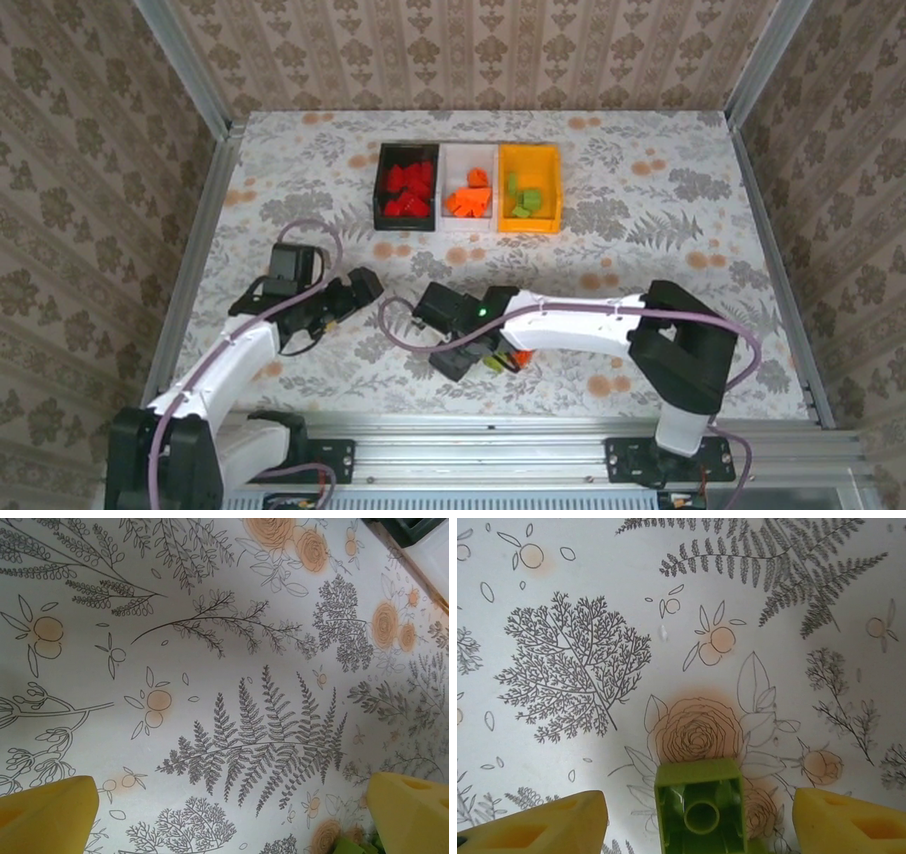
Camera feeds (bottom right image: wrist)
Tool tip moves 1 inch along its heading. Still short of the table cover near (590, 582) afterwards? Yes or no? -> Yes
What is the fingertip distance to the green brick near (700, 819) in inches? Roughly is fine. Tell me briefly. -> Right now, the green brick near (700, 819) is 1 inch from the gripper tips.
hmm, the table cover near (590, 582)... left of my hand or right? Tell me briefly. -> Compared with the jaws, the table cover near (590, 582) is off to the left.
